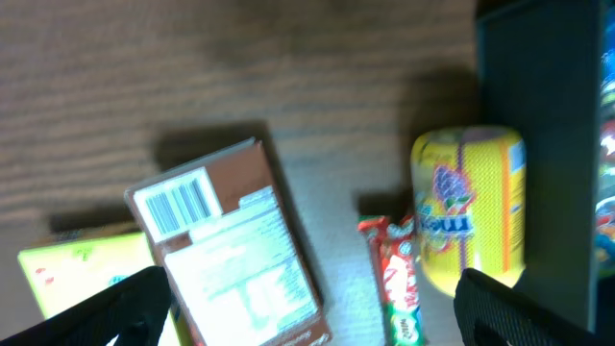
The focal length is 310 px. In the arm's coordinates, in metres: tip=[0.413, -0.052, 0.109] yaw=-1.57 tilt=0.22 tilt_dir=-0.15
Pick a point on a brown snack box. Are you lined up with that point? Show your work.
Brown snack box: at (208, 208)
Going straight down, the gripper lands at: (303, 183)
Offset right in the image ≈ -0.052 m
Offset up in the image ≈ -0.004 m
Image right, in the arm's axes = (cos(yaw), sin(yaw)) = (cos(-1.57), sin(-1.57)) = (0.001, -1.000)
Image up, in the arm's axes = (-sin(yaw), cos(yaw)) = (1.000, 0.001)
Move = offset right * image right + offset up * image up = -0.052 * (0.001, -1.000) + (-0.004) * (1.000, 0.001) = (-0.004, 0.052) m
Target = tip + move = (0.413, -0.052) + (-0.004, 0.052) = (0.409, 0.000) m
Length of the move = sqrt((-0.004)^2 + 0.052^2) = 0.052 m
Lined up (within 0.02 m)? 0.052 >= 0.02, so no
